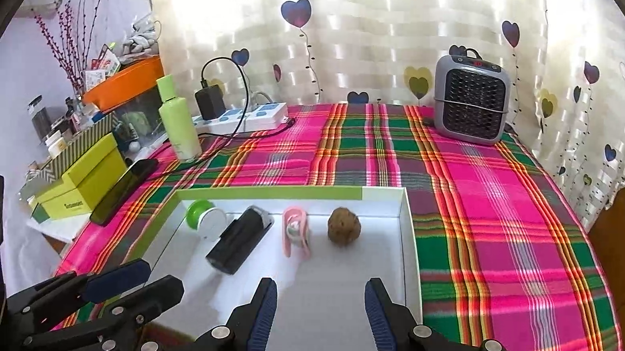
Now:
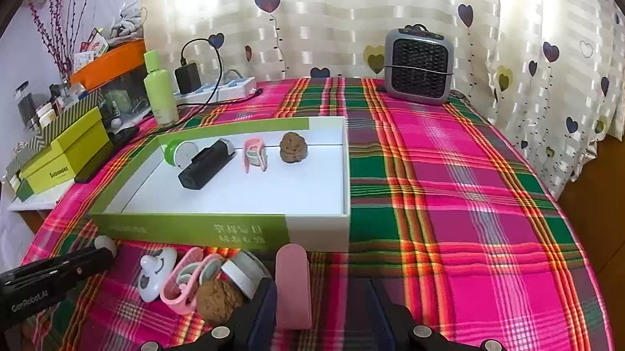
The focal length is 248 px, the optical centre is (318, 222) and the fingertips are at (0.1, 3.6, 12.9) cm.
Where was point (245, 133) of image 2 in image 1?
[283, 199]
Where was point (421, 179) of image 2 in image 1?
[485, 268]
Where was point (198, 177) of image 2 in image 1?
[230, 264]
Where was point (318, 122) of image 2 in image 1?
[373, 192]
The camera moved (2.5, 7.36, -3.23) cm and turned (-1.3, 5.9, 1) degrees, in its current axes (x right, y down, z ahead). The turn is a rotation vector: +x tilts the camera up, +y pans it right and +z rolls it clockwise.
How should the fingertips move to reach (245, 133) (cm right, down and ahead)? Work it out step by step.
Match in image 1: (283, 199)
Lens distortion: too large to triangulate
Estimated depth ≈ 25.4 cm
Right of the camera ≈ -8.1 cm
Down from the camera ≈ -9.9 cm
Offset = (right, down, depth) − fingertips = (-8.1, -9.9, 25.4) − (0.1, 3.6, 12.9) = (-8.2, -13.5, 12.5) cm
Is that point where the fingertips would close? no
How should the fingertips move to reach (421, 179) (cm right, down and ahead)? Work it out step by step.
Match in image 1: (485, 268)
Lens distortion: too large to triangulate
Estimated depth ≈ 21.7 cm
Right of the camera ≈ 9.8 cm
Down from the camera ≈ -4.1 cm
Offset = (right, down, depth) − fingertips = (9.8, -4.1, 21.7) − (0.1, 3.6, 12.9) = (9.7, -7.7, 8.8) cm
Is that point where the fingertips would close? no
